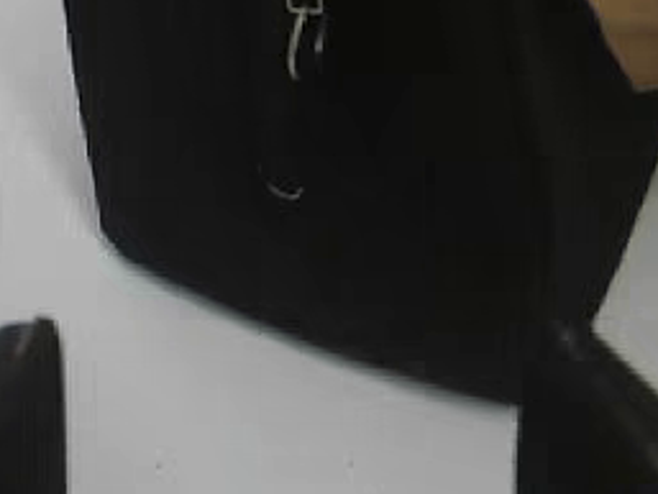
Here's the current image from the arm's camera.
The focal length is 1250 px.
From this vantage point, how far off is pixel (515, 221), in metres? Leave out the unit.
0.312

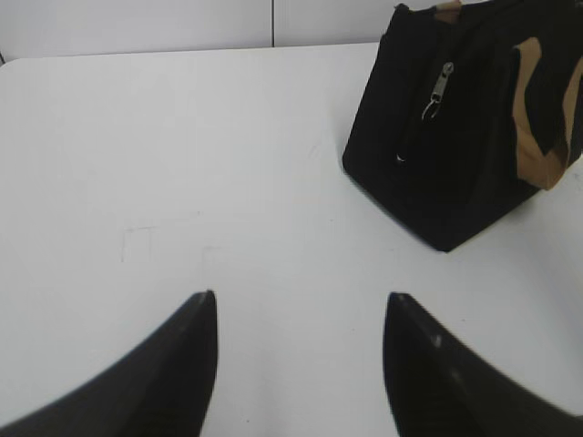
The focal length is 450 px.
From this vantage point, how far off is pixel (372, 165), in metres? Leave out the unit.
0.448

